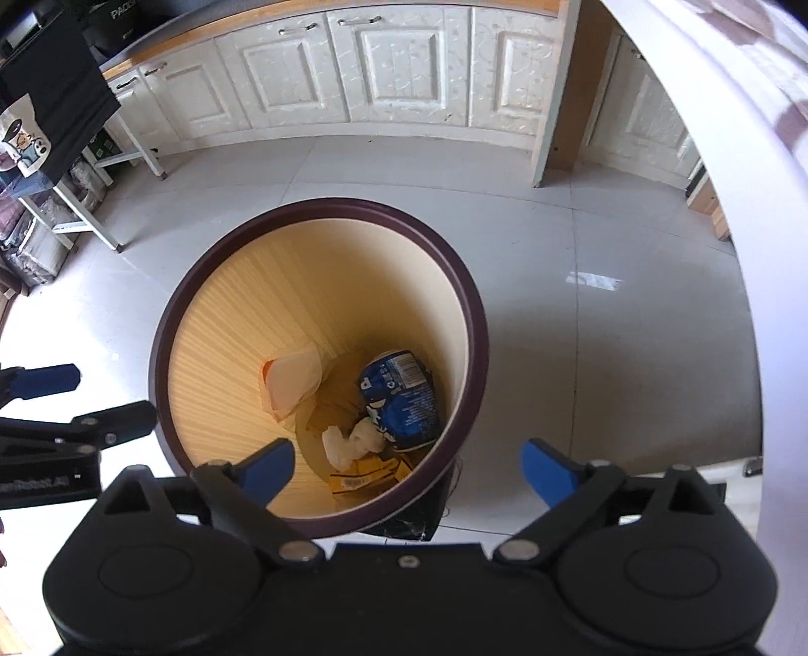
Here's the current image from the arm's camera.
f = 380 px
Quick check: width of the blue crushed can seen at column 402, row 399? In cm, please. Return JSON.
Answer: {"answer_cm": 7.8}
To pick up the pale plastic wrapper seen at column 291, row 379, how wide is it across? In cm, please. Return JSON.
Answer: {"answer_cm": 6.1}
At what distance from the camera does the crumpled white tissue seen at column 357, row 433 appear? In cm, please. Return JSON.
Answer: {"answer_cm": 41.1}
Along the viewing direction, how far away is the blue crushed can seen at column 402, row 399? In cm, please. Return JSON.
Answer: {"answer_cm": 39.7}
